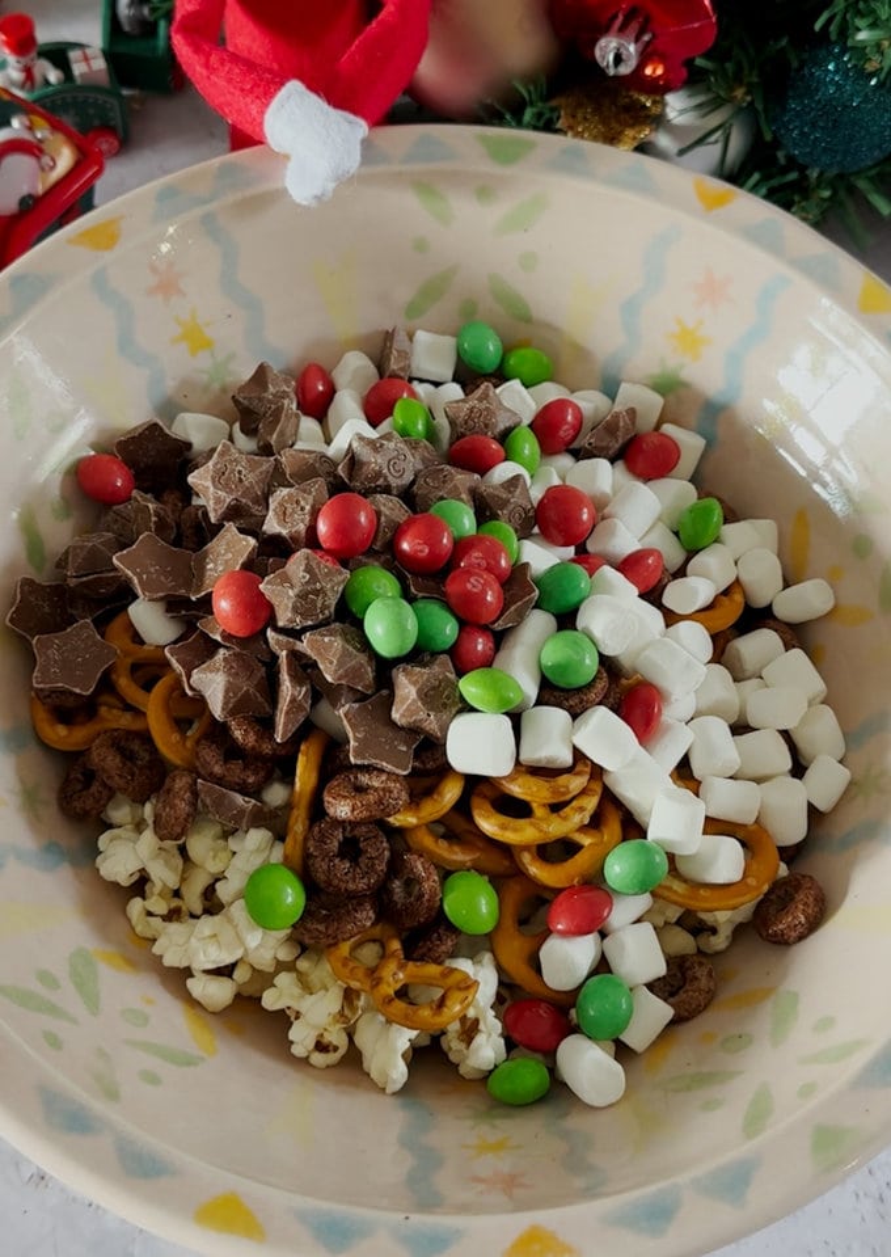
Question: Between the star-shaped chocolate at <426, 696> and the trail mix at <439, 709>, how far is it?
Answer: 0.4cm

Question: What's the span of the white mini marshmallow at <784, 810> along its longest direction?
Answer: 1.5cm

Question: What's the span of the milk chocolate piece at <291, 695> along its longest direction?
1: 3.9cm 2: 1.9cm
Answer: 2: 1.9cm

